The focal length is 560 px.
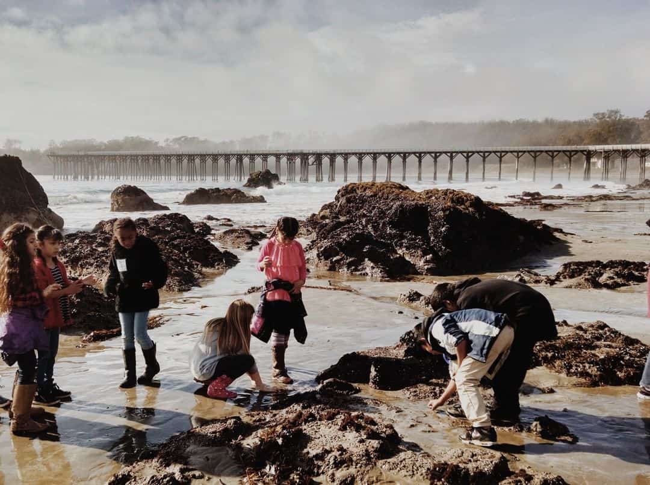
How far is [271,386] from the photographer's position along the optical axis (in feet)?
15.2

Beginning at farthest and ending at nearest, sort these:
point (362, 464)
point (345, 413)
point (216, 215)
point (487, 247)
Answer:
point (216, 215) → point (487, 247) → point (345, 413) → point (362, 464)

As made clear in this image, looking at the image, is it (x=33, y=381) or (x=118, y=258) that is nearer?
(x=33, y=381)

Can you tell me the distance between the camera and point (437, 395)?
4289mm

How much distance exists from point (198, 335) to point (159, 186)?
65.9 m

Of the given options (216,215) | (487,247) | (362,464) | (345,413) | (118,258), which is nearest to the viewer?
(362,464)

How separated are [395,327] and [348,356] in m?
1.73

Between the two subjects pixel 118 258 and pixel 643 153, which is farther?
pixel 643 153

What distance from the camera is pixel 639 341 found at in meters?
5.50

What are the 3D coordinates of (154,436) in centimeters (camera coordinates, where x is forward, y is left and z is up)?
(366, 112, -127)

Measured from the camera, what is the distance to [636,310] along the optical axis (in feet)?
23.8

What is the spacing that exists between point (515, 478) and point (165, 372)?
10.4ft

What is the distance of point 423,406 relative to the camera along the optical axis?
4.08 m

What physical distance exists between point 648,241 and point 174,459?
13.2m

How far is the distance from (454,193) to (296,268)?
848cm

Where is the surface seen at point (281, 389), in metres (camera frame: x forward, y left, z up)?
(4.54, 0.35, -1.20)

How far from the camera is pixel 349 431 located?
343 centimetres

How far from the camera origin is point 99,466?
3252 millimetres

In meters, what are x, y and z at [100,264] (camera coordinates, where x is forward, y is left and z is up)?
(9.90, 3.97, -0.38)

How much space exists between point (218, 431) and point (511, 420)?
1.93 metres

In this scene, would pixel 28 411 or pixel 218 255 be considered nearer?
pixel 28 411

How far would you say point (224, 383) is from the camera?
4344mm

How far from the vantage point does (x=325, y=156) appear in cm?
7288
